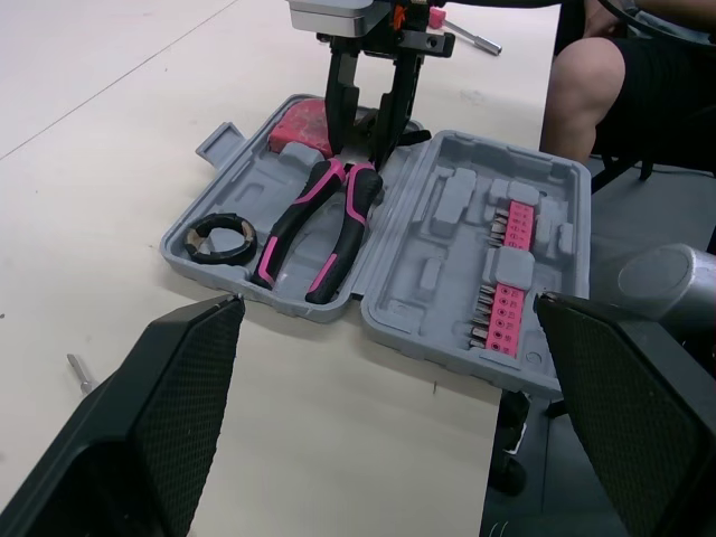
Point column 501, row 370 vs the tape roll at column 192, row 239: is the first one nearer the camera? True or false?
True
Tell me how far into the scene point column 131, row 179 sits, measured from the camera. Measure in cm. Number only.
32.6
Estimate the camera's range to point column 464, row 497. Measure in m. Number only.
0.197
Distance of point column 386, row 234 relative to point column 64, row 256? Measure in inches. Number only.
8.0
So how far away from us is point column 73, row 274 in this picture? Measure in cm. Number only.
26.7
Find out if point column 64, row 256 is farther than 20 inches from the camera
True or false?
False
